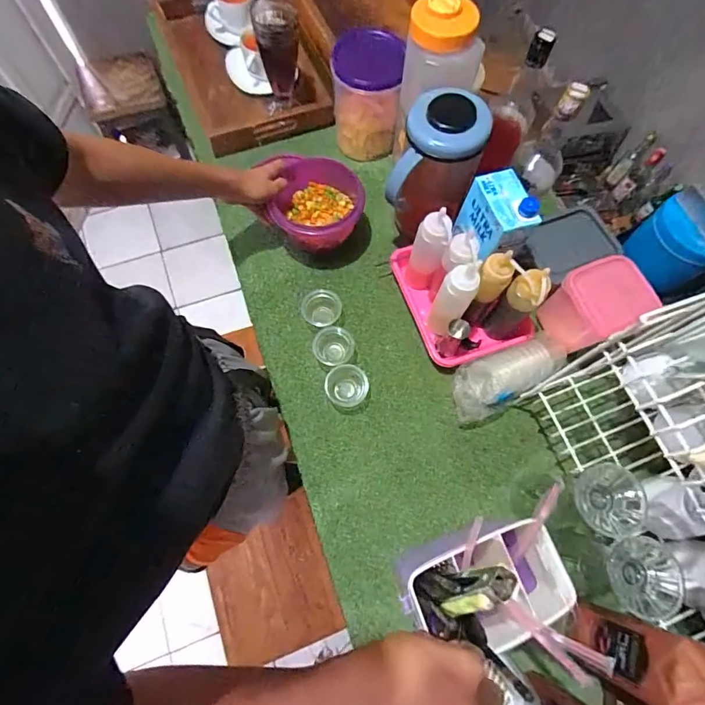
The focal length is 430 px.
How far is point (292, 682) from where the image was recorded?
344 millimetres

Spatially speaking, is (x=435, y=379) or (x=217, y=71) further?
(x=217, y=71)

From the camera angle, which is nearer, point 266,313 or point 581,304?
point 581,304

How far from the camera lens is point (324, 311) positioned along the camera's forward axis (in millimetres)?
711

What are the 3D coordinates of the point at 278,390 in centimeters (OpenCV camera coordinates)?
(-11.6, 6.0, 67.3)

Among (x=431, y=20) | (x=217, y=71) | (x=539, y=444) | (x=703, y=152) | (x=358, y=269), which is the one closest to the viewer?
(x=431, y=20)

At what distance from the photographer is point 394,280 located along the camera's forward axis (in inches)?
29.07

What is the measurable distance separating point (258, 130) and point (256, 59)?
13.4 cm

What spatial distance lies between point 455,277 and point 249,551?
1.085 meters

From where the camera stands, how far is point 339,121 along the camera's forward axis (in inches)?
30.95

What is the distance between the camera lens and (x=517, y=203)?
57.4 cm

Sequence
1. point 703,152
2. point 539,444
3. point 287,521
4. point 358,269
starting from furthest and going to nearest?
point 703,152 → point 287,521 → point 358,269 → point 539,444

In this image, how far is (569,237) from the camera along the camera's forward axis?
720 millimetres

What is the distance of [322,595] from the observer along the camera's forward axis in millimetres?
1209

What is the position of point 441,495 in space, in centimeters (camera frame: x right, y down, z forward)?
(13.1, 21.2, 63.2)

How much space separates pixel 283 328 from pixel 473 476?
378mm

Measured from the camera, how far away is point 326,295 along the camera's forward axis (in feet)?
2.265

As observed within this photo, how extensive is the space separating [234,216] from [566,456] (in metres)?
0.690

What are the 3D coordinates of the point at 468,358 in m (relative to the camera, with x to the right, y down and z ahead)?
(0.180, 0.009, 0.660)

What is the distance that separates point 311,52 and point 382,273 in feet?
1.611

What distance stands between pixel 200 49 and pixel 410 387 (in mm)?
813

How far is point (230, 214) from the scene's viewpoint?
77.7 centimetres
